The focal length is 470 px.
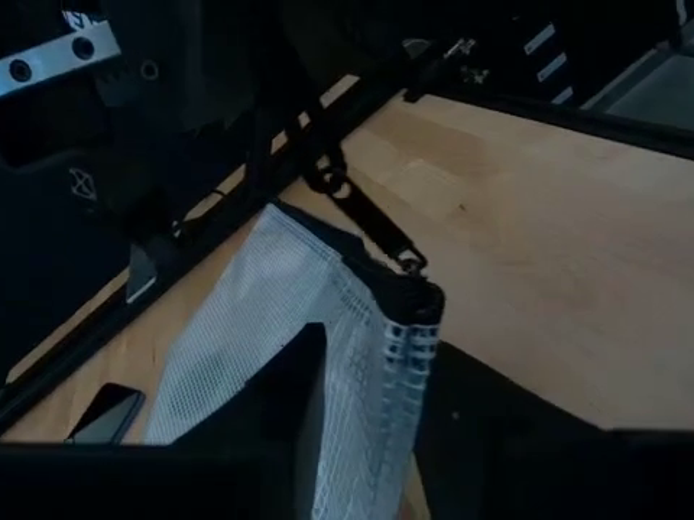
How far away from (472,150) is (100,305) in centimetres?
54.7

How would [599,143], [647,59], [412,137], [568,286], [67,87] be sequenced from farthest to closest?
[647,59] > [412,137] > [599,143] > [568,286] > [67,87]

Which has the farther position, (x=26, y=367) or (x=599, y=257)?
(x=26, y=367)

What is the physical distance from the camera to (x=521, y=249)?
0.317 meters

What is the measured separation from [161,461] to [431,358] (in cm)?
6.1

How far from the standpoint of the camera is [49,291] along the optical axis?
1.225m

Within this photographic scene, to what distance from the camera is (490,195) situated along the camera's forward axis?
36.6 centimetres

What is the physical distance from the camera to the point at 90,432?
0.457m

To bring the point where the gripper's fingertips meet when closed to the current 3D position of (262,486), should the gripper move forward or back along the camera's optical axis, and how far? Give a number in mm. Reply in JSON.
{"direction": "back", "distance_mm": 74}

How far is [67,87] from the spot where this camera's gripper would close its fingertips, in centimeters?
11.8

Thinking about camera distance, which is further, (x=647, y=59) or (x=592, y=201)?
(x=647, y=59)

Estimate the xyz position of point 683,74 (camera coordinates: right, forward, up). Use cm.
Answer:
(107.1, 158.2, 59.5)

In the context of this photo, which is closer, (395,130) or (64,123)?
(64,123)

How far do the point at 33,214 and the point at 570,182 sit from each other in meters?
1.244

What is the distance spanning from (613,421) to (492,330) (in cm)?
8.1

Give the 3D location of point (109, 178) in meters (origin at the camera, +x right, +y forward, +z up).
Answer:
(-0.263, 0.497, 0.090)

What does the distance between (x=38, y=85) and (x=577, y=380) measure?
0.852ft

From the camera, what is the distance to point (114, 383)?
49.5cm

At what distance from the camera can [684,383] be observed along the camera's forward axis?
0.216m

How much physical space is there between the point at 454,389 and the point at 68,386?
25.18 inches

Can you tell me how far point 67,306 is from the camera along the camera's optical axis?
1.256 metres

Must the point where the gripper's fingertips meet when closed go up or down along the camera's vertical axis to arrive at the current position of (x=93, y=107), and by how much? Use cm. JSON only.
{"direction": "up", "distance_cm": 6.9}

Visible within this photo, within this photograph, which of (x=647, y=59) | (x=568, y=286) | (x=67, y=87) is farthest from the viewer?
(x=647, y=59)

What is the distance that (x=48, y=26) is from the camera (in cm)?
13.7

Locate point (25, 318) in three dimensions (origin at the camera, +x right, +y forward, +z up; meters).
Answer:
(-0.907, 1.239, -0.165)

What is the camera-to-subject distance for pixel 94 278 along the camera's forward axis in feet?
4.085

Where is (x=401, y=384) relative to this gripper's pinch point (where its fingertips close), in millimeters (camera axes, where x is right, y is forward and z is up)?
(9, -18, -4)
